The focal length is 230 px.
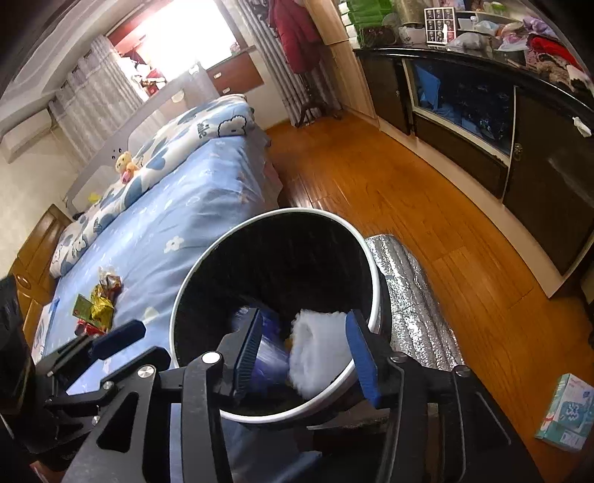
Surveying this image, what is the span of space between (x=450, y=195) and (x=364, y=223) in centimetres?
42.8

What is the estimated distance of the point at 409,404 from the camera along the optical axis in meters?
0.052

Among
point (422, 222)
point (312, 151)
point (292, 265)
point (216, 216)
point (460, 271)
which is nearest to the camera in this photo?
point (292, 265)

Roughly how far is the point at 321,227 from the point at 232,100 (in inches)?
44.30

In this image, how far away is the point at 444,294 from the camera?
2.060 feet

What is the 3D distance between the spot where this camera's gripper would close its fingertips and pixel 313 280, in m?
0.143

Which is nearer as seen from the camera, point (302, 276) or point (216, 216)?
point (302, 276)

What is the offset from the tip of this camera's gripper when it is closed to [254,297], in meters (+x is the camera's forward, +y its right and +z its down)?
(0.151, -0.059, 0.015)

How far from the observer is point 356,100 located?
1442 millimetres

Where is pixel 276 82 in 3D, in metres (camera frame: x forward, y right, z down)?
(1.641, -0.224, -1.582)

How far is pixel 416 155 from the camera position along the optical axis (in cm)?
107.9

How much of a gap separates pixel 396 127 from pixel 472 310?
1037 mm

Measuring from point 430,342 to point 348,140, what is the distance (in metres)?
1.436

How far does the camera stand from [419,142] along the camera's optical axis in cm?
97.1

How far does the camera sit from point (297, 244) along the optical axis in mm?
247

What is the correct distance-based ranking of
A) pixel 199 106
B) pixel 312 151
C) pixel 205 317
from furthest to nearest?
pixel 312 151, pixel 199 106, pixel 205 317

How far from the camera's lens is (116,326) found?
0.933 ft

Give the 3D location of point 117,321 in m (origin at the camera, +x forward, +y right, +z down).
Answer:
(0.288, -0.316, 0.112)

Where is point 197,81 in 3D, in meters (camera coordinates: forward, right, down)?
(1.047, -0.671, -1.129)

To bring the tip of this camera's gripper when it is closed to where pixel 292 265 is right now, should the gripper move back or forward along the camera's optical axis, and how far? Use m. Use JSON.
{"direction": "forward", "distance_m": 0.140}

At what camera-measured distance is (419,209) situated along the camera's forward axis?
0.867 m

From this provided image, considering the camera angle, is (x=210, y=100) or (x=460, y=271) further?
(x=210, y=100)

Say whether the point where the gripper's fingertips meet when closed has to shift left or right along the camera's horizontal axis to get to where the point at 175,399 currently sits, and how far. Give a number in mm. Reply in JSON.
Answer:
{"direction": "left", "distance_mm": 47}

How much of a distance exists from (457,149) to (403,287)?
0.666 m

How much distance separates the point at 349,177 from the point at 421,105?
22.17 inches

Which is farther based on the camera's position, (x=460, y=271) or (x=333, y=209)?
(x=333, y=209)

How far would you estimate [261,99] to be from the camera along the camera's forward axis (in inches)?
73.39
